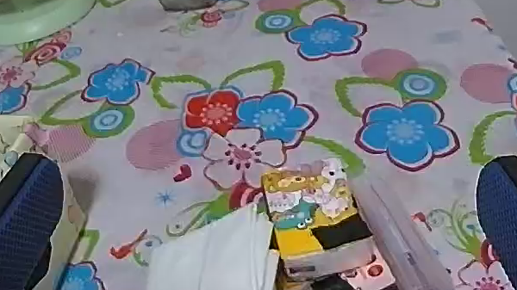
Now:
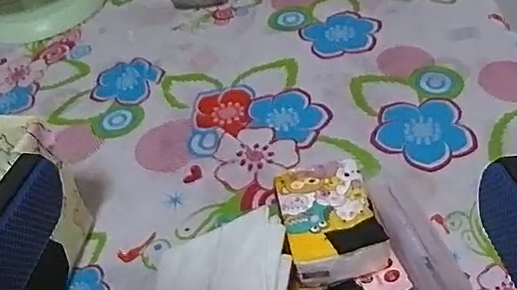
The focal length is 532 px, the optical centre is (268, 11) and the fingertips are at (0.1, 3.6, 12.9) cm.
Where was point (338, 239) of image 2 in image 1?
[323, 235]
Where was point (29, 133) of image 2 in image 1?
[25, 133]
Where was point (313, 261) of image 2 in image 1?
[299, 256]
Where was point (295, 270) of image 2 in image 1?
[282, 265]
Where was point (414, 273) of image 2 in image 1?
[397, 268]
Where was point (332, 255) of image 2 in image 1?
[317, 250]
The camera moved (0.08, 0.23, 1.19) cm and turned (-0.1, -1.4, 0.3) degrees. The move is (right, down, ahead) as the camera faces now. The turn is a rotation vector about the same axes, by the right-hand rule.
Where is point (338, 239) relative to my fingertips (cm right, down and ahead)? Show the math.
Match in image 1: (323, 235)
Lens distortion: too large to triangulate
Depth by eye ≈ 25.4 cm
Right of the camera ≈ 3.6 cm
Down from the camera ≈ 11.7 cm
From the fingertips = (right, down, depth) − fingertips = (3.6, 11.7, 25.4) − (0.1, 3.6, 12.9) = (3.5, 8.1, 12.5) cm
Between the fingers? no
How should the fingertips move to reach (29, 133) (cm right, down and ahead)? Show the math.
Match in image 1: (25, 133)
Lens distortion: too large to triangulate
Depth by eye ≈ 28.8 cm
Right of the camera ≈ -14.2 cm
Down from the camera ≈ 7.3 cm
From the fingertips = (right, down, depth) − fingertips = (-14.2, 7.3, 28.8) − (0.1, 3.6, 12.9) = (-14.3, 3.7, 15.9) cm
Between the fingers? no
